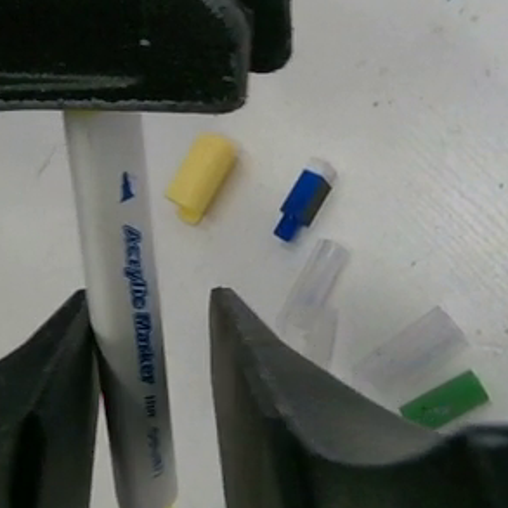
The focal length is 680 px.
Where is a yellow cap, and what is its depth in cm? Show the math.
Pixel: (210, 158)
Edge pixels: (179, 212), (223, 138)
Size in pixels = sqrt((223 - 179)^2 + (212 - 138)^2) = 86 px
Physical size ≈ 4.3 cm
Depth = focal length * physical size / size in pixels = 680 * 4.3 / 86 = 34.0 cm
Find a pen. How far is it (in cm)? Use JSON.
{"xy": [103, 137], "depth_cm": 10.0}
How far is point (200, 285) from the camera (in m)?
0.333
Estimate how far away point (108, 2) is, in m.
0.080
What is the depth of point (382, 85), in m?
0.324
